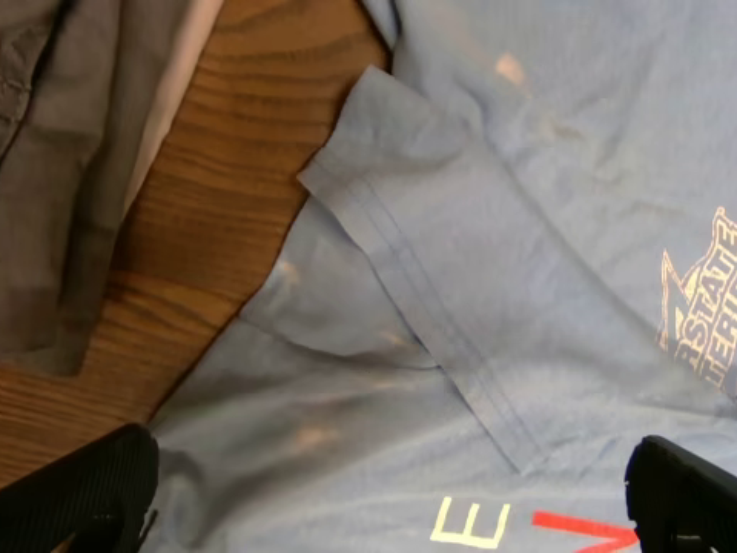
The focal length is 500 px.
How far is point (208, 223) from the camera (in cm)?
19.4
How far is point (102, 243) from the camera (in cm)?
16.3
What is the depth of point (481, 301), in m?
0.214
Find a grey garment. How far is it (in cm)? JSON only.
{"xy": [17, 309], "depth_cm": 13.1}
